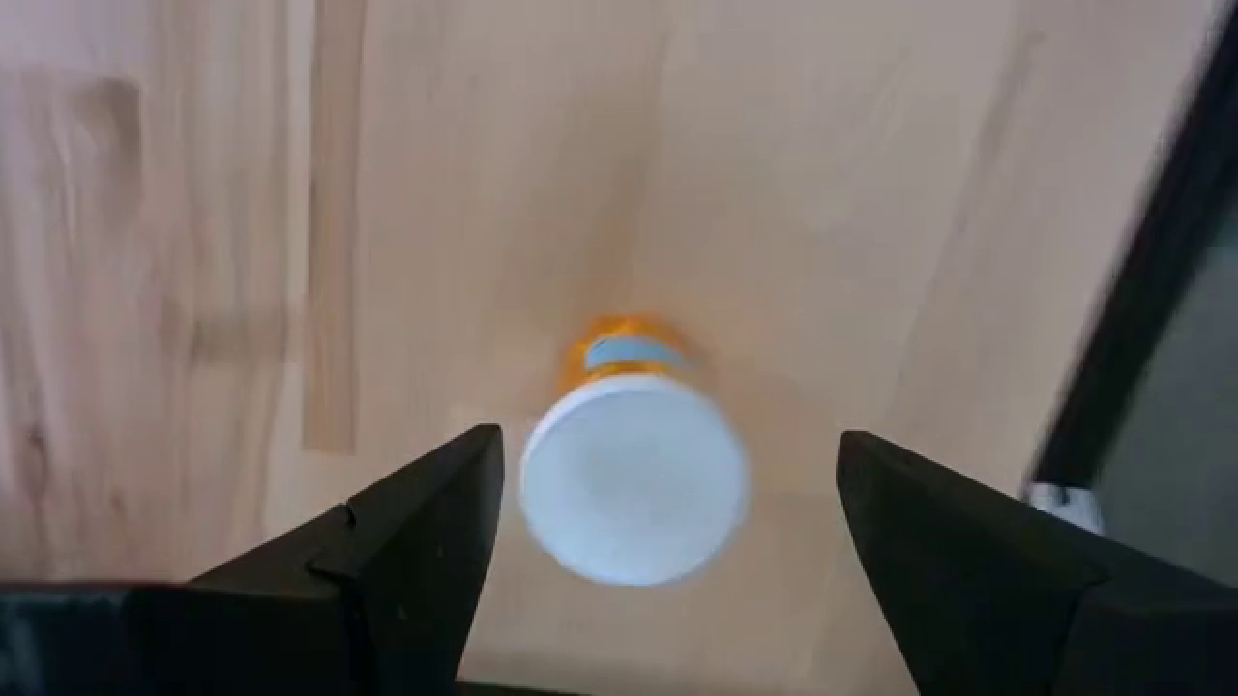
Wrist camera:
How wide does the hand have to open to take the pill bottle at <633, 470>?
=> about 44 mm
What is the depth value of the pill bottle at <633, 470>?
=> about 125 mm
